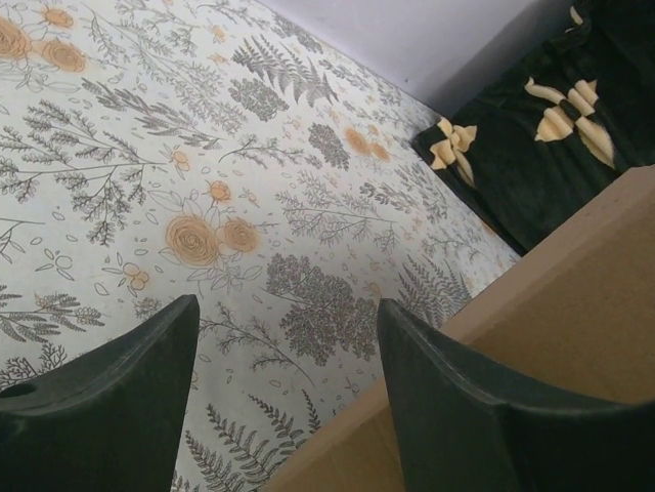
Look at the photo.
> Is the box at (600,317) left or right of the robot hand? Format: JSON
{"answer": "right"}
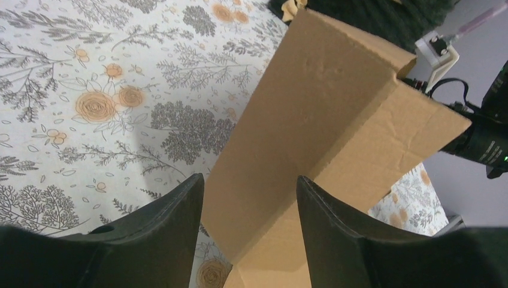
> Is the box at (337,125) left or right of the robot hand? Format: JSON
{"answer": "right"}
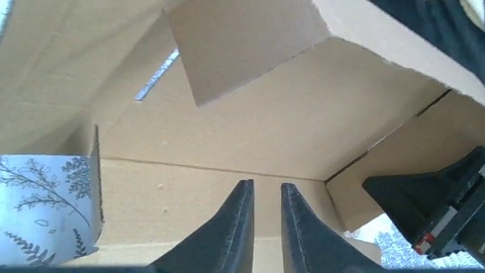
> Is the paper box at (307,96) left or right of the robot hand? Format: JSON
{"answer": "right"}
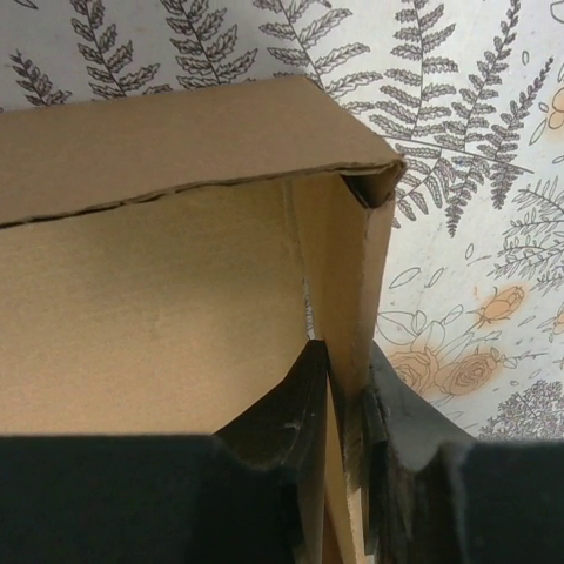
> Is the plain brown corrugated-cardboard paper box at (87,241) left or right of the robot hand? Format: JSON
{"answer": "left"}
